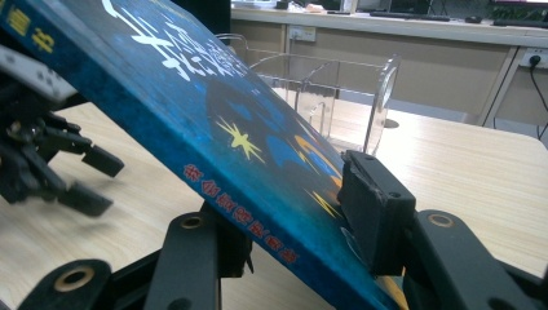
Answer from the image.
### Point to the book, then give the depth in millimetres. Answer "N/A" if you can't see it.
<213, 129>, 71 millimetres

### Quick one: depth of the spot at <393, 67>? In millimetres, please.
312 millimetres from the camera.

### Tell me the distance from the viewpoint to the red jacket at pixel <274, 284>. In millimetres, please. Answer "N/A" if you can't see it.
N/A

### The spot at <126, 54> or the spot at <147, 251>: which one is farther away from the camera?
My answer is the spot at <147, 251>.

